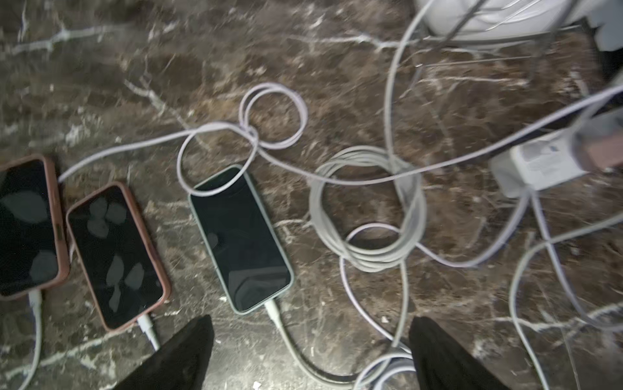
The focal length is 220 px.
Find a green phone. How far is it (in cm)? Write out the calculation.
Location: (241, 240)
Edges: (211, 176), (267, 300)
Apparent size = sqrt((267 - 211)**2 + (300 - 176)**2) = 136 px
Real size ~ 15.0 cm
Depth = focal length * real size / apparent size = 220 * 15.0 / 136 = 24.3 cm
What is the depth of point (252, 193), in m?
0.254
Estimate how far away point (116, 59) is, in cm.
31.5
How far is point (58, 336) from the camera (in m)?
0.243
